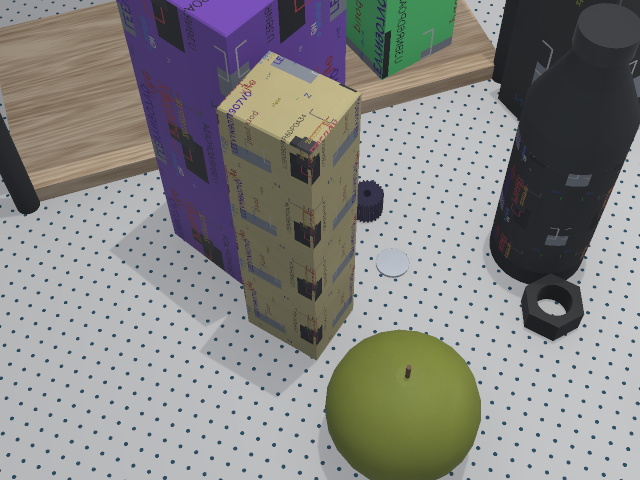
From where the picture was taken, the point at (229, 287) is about five hundred sixty-six millimetres away.
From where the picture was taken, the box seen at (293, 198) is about four hundred thirteen millimetres away.
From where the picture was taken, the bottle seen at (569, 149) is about four hundred fifty-nine millimetres away.
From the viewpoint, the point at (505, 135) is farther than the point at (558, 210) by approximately one hundred thirty-three millimetres.
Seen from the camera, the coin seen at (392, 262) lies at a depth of five hundred seventy-three millimetres.
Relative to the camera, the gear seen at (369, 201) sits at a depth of five hundred eighty millimetres.
